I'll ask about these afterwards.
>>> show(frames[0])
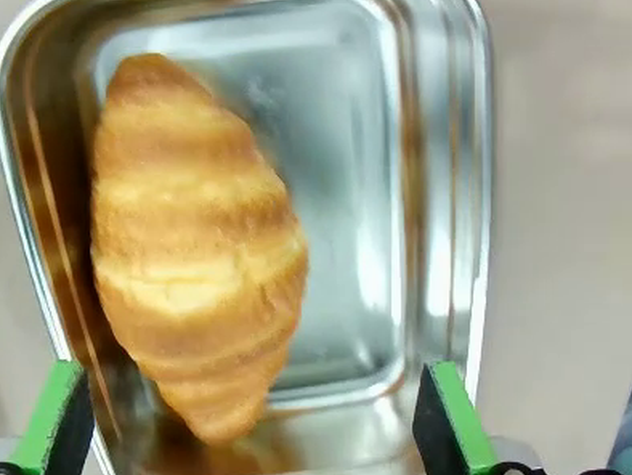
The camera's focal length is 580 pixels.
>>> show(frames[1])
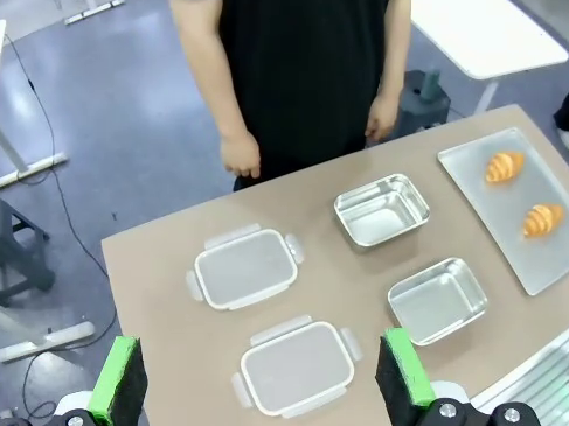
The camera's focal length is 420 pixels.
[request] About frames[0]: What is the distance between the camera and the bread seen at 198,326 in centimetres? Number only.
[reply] 16.5
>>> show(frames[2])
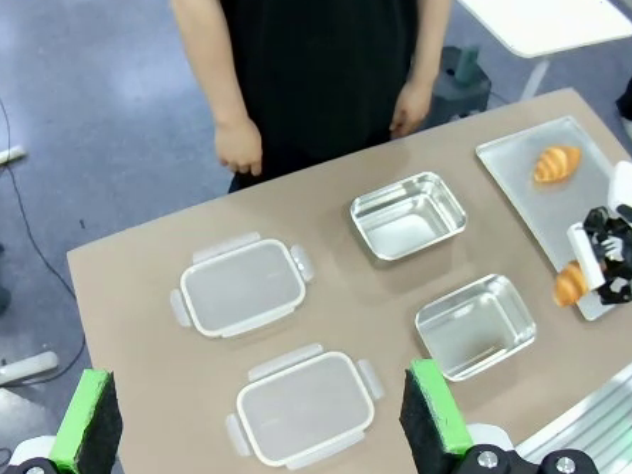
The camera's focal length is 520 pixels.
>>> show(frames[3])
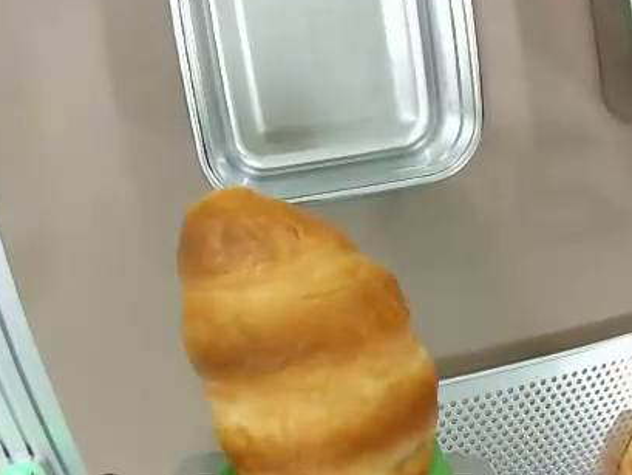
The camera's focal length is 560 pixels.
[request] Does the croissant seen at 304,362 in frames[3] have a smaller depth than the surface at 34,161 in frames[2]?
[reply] Yep
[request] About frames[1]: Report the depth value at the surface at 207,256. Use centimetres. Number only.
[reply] 83.7
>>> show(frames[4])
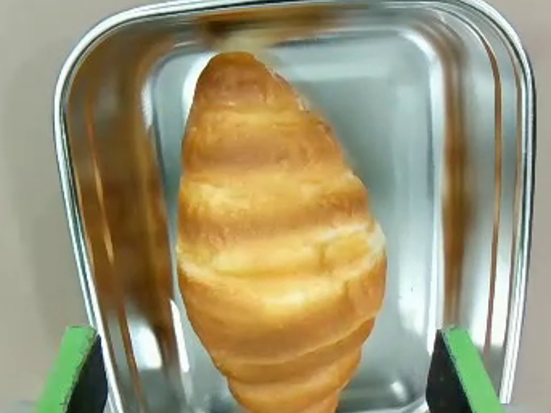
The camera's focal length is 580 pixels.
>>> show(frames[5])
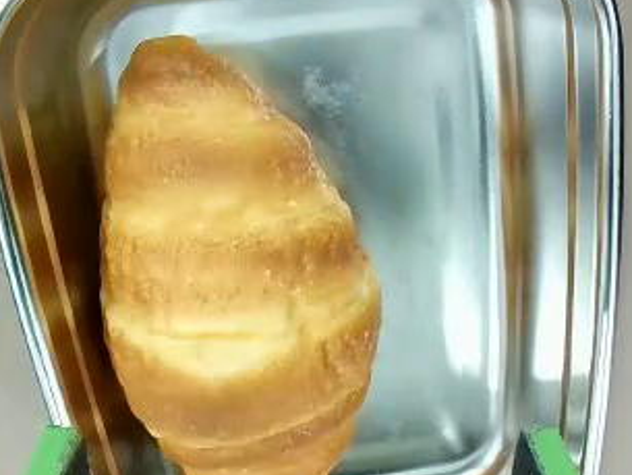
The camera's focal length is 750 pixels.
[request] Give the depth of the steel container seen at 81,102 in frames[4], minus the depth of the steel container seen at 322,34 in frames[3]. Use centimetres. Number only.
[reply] -12.4
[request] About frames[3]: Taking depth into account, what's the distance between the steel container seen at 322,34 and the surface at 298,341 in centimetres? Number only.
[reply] 22.1
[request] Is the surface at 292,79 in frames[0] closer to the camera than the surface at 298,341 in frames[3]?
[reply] Nope
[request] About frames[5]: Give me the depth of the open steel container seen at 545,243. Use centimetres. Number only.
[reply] 18.2
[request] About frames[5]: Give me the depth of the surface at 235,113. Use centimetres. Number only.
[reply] 16.1
